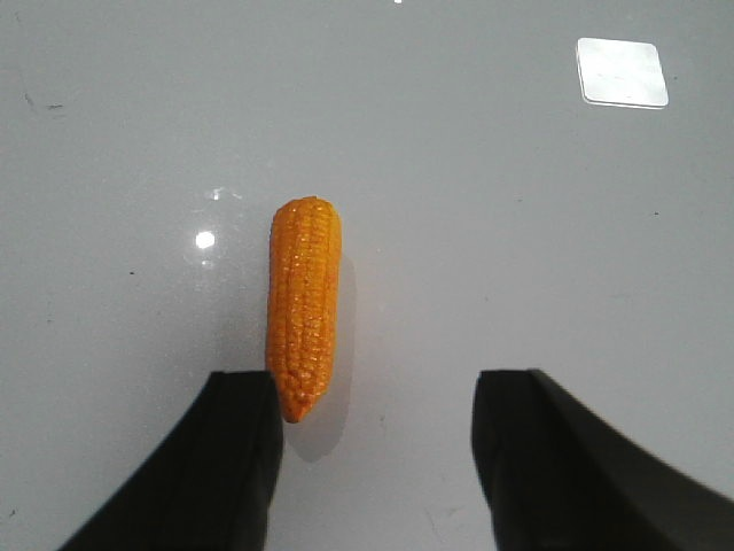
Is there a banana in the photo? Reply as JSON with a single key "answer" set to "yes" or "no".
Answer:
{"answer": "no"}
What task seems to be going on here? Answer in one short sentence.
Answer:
The gripper seems to be about to pick up the toy corn cob.
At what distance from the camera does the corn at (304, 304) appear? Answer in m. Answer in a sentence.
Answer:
From the lens, the corn at (304, 304) is about 0.320 meters away.
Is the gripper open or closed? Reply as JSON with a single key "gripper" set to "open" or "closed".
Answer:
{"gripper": "open"}
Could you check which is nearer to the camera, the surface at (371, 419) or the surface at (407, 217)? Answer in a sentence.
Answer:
Comparing how far the surface at (371, 419) and the surface at (407, 217) are from the camera, the nearer is the surface at (371, 419).
